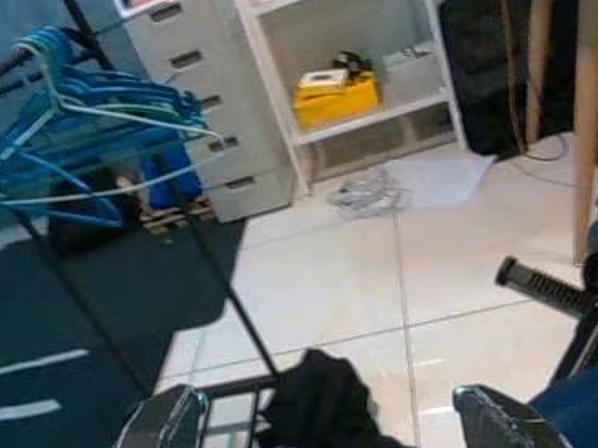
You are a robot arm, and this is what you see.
[request] What's the distance from my viewpoint to point (21, 79)?
1: 1.9 feet
2: 1.2 feet
3: 2.8 feet
[reply] 3: 2.8 feet
[request] Tell me the distance from the viewpoint to point (333, 389).
1: 7.0 feet
2: 4.1 feet
[reply] 2: 4.1 feet
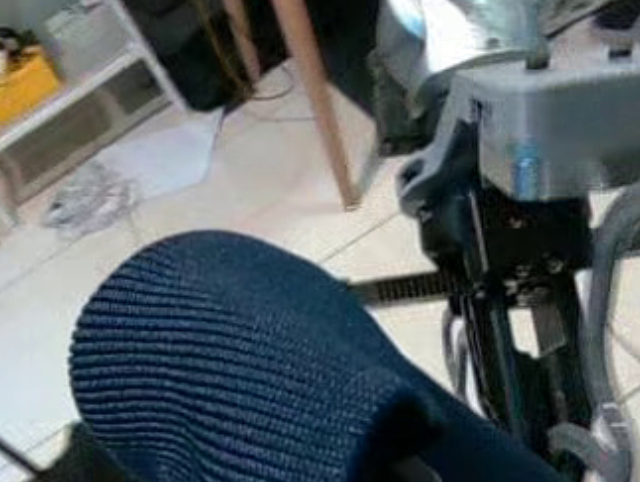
[request] What's the distance from my viewpoint to point (474, 50)?
1: 0.4 feet
2: 3.8 feet
3: 1.9 feet
4: 0.9 feet
[reply] 4: 0.9 feet
[request] Tell me the distance from the viewpoint to point (411, 24).
1: 1.0 feet
2: 1.5 feet
[reply] 1: 1.0 feet
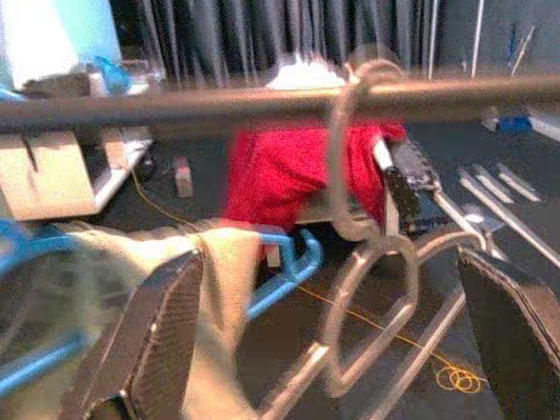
[request] What's the distance from my viewpoint to point (143, 305)?
1: 0.3 feet
2: 0.1 feet
3: 0.4 feet
4: 0.2 feet
[reply] 1: 0.3 feet
[request] Tell me the distance from the viewpoint to point (375, 186).
1: 22.0 feet
2: 12.4 feet
3: 7.0 feet
4: 4.0 feet
[reply] 4: 4.0 feet
